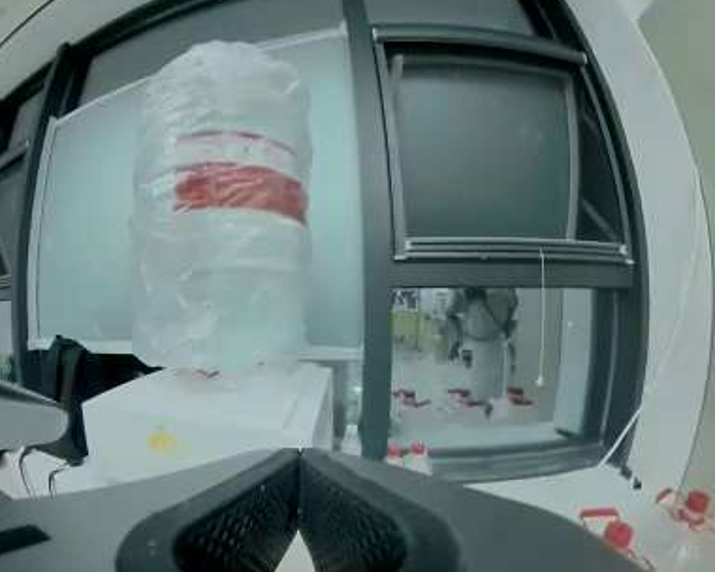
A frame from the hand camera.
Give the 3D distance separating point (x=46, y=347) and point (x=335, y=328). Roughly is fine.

Around 146 centimeters

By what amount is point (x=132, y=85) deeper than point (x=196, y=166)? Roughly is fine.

Around 68 centimeters

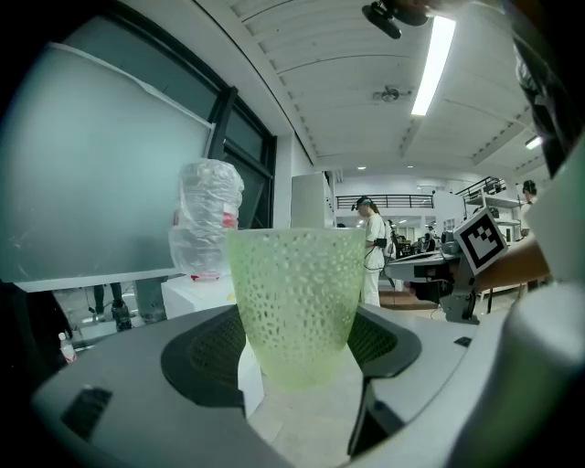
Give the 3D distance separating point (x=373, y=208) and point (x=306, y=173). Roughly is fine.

Around 143 centimeters

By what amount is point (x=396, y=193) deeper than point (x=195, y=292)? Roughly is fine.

Around 529 centimeters

